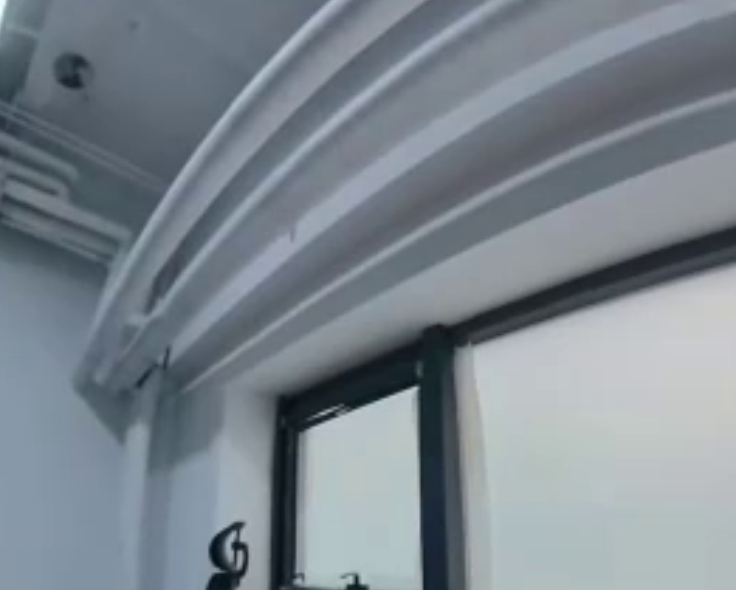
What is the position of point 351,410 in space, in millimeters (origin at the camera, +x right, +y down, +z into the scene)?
(-76, 457, 1694)

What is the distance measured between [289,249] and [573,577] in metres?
1.344

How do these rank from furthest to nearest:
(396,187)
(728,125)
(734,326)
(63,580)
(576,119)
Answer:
1. (63,580)
2. (396,187)
3. (576,119)
4. (734,326)
5. (728,125)

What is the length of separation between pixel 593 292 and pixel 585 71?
559 mm

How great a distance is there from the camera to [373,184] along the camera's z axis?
1.281m

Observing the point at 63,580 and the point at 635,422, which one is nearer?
the point at 635,422

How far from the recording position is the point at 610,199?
890mm

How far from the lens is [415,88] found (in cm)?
98.0

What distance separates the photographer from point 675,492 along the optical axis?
744 mm

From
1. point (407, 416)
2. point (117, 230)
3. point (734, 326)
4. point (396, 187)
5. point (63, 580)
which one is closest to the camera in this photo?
point (734, 326)

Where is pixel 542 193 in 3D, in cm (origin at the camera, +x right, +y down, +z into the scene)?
(40.0, -25.8, 100.0)

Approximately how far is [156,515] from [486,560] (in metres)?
1.838

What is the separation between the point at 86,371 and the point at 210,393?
0.905 metres

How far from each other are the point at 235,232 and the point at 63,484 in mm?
1847

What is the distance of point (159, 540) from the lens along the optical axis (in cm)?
193.5

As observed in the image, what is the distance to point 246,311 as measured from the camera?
1.857 metres

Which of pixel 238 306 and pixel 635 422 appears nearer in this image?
pixel 635 422

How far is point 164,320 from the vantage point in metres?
1.861

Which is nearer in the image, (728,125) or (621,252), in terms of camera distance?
(728,125)

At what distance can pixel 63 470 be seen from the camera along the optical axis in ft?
6.822

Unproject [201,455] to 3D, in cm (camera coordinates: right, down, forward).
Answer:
(-81.4, 71.0, 190.3)

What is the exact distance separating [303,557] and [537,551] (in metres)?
1.104

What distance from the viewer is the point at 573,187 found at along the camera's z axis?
0.936 metres
